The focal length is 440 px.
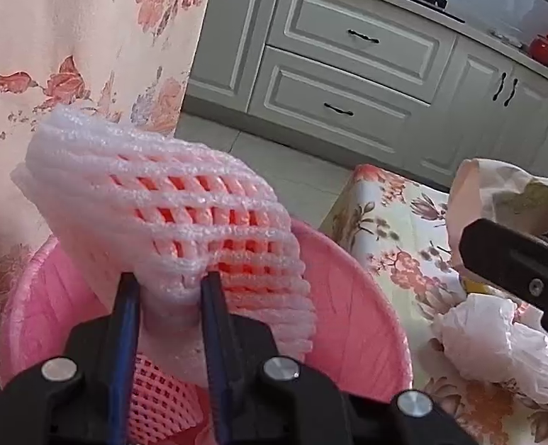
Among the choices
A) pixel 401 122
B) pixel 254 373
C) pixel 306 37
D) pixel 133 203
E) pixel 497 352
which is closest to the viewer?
pixel 254 373

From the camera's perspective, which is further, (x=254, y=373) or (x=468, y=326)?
(x=468, y=326)

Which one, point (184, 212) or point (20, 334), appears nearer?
point (184, 212)

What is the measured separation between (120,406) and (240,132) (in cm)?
187.0

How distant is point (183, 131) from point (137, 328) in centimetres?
173.8

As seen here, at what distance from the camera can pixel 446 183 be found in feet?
6.139

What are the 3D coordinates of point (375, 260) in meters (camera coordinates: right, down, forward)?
(0.106, 0.040, 0.445)

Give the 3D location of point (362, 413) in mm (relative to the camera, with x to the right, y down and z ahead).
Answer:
(19, 38, 80)

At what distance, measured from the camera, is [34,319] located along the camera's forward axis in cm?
21.2

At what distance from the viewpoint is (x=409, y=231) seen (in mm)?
510

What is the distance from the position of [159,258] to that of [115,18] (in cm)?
30.1

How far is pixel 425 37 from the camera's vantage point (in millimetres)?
1546

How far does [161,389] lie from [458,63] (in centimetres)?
168.3

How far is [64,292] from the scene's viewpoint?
0.857 ft

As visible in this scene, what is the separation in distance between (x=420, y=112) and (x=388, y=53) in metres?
0.281

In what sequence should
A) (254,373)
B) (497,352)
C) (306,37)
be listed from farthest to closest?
(306,37)
(497,352)
(254,373)

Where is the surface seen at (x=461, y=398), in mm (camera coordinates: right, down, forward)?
(171, 152, 336)

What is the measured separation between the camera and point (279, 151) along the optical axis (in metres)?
1.865

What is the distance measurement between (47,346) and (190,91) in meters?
1.710

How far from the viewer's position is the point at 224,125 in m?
1.884

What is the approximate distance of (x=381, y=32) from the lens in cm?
156.3

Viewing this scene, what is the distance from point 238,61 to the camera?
5.585 ft

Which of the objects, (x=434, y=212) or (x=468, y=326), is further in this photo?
(x=434, y=212)
